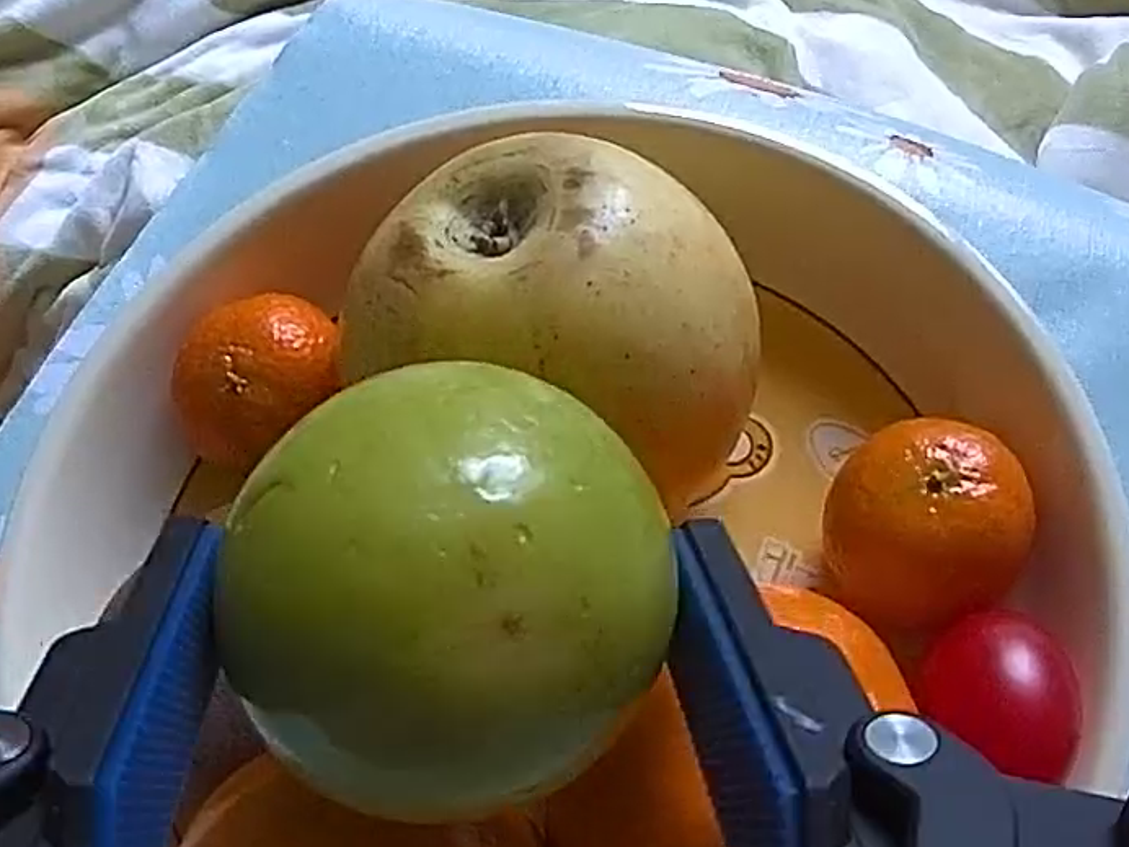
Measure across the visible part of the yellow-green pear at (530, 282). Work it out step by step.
Actual span ≈ 6.6 cm
Opposite edges: (378, 226), (760, 368)
Span in the image = √((760 - 378)² + (368 - 226)²) = 408 px
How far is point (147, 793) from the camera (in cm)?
8.1
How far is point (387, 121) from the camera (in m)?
0.26
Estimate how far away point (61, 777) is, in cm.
7.3
